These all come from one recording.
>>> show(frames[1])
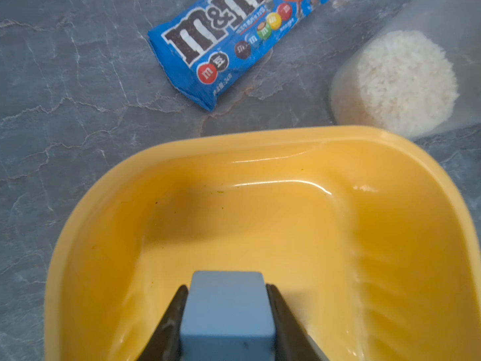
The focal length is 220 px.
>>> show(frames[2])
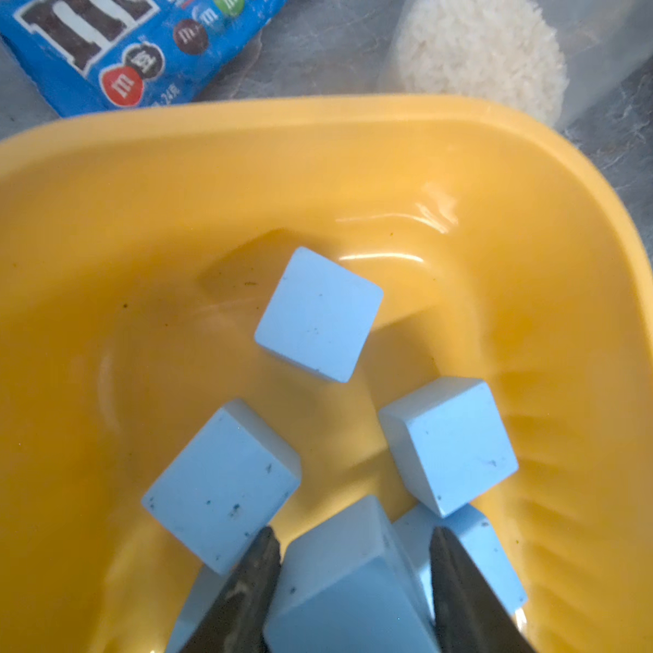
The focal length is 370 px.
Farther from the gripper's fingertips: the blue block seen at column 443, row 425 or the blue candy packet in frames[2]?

blue candy packet

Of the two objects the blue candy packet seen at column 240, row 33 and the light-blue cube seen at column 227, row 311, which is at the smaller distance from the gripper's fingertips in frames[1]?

light-blue cube

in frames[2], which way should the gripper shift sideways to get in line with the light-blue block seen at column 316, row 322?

left

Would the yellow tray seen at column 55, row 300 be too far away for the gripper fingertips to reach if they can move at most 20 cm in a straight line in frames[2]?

No.

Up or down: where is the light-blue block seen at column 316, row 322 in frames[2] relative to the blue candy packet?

down

